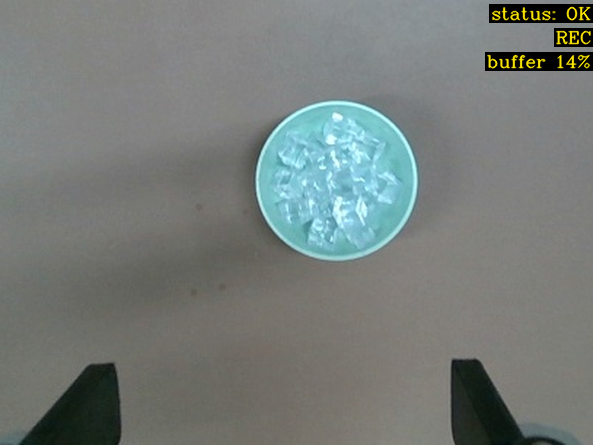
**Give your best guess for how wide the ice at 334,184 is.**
10.0 centimetres.

